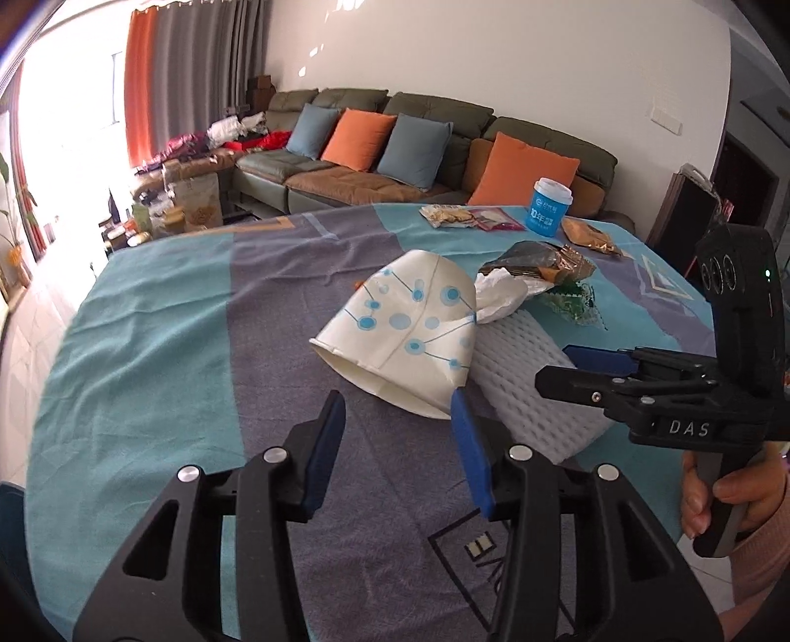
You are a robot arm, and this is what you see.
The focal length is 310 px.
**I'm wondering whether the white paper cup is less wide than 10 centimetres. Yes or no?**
Yes

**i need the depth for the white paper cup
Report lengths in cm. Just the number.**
15.7

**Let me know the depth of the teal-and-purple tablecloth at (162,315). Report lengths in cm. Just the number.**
18.1

